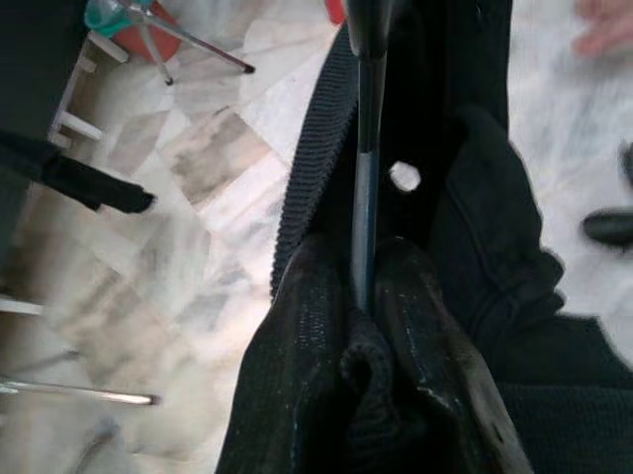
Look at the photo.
pixel (182, 197) distance to camera: 129.0 cm.
lens-to-pixel (116, 437) distance: 113.0 cm.
pixel (168, 291) / pixel (116, 437) distance: 43.5 cm.
